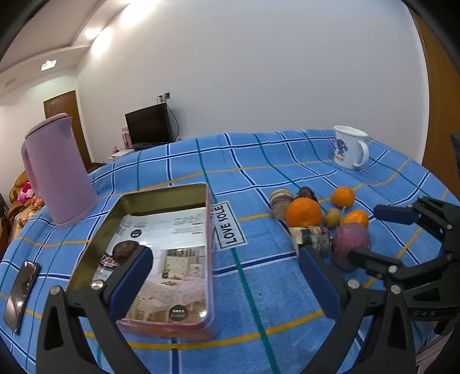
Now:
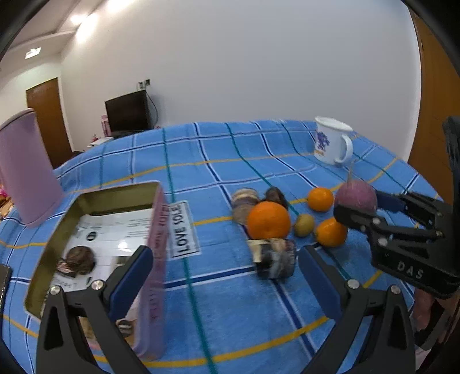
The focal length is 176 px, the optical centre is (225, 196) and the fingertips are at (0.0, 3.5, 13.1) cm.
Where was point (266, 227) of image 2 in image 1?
[302, 217]
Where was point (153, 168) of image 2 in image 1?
[190, 174]
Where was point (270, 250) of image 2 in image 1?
[309, 234]
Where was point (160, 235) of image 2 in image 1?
[210, 230]
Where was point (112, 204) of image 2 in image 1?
[155, 205]
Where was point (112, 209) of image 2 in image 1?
[155, 210]
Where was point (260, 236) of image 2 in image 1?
[299, 225]
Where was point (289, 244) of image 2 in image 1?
[323, 229]
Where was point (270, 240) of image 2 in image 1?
[308, 227]
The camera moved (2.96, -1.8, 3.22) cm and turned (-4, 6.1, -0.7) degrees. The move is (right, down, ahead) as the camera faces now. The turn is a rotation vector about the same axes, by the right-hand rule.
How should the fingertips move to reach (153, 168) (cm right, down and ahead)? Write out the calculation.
Match in image 1: (190, 174)
Lens distortion: too large to triangulate
Estimated depth ≈ 32.1 cm
Right of the camera ≈ -14.0 cm
Down from the camera ≈ -5.6 cm
Offset = (right, down, depth) − fingertips = (-14.0, -5.6, 32.1) − (0.0, 3.5, 13.1) = (-14.0, -9.1, 19.0) cm
If I closed now, would that point be between the fingertips? no
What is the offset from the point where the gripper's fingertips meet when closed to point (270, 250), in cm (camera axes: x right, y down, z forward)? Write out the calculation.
Match in image 1: (309, 234)
Lens distortion: significant, but it mostly cancels in the depth
With the camera's turn undone = (309, 234) rotated by (4, -6.1, 0.7) degrees = (286, 221)
Disparity in y = 221 − 250 = -29 px
Pixels from centre = 221 − 196 = 25 px
Depth = (focal length × move down − pixels from centre × move ahead) / disparity = (176 × (-1.8) − 25 × 3.22) / (-29) = (-316.8 − 80.5) / (-29) = -397.3 / (-29) = 13.7 cm
Right of the camera ≈ 3.7 cm
Down from the camera ≈ 4.4 cm
Offset = (right, down, depth) − fingertips = (3.7, 4.4, 13.7) − (0.0, 3.5, 13.1) = (3.7, 0.9, 0.6) cm
If I closed now, would that point be between the fingertips? maybe
